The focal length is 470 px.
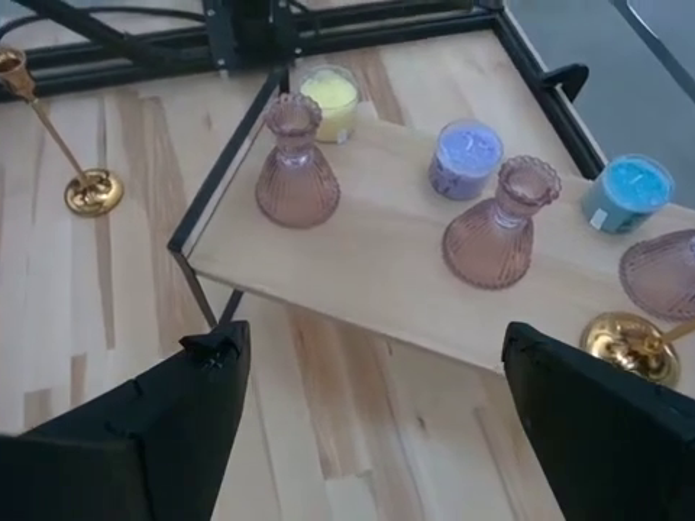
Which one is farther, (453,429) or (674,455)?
(453,429)

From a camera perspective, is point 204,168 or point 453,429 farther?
point 204,168

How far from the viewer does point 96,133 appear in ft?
1.970

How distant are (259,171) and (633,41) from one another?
2.323m

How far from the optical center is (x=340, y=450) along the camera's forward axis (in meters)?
0.437

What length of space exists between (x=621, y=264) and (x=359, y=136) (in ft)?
0.788

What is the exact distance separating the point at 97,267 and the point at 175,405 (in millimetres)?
511

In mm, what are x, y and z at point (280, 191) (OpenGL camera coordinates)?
(-52, 53, -358)

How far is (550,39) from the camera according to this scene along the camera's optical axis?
80.78 inches

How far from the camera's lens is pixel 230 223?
1.223 feet

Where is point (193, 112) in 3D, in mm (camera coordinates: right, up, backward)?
(-207, 199, -622)

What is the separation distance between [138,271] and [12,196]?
7.90 inches

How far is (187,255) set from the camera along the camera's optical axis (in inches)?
13.84

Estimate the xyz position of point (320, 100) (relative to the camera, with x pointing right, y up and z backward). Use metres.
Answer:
(-0.022, 0.132, -0.386)

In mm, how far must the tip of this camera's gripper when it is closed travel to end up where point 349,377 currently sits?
374

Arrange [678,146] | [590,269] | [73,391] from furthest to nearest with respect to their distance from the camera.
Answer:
1. [678,146]
2. [73,391]
3. [590,269]

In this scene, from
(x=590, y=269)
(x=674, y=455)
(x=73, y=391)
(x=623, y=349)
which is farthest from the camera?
(x=73, y=391)

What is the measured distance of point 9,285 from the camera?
0.497 meters

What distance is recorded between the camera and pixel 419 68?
67.8cm

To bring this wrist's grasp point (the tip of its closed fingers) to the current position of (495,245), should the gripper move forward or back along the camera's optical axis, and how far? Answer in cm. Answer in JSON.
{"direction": "forward", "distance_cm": 23.1}

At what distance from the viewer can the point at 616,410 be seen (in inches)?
2.78

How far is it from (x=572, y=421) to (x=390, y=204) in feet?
1.037

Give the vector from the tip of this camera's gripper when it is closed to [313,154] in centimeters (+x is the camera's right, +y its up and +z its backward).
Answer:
(-3.3, 9.7, -23.5)

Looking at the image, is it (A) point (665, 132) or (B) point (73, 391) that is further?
(A) point (665, 132)

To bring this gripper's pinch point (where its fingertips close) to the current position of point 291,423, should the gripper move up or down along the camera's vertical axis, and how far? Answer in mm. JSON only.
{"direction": "down", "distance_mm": 137}

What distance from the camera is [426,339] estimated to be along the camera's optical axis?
0.339 meters

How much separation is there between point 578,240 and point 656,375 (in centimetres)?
11.6
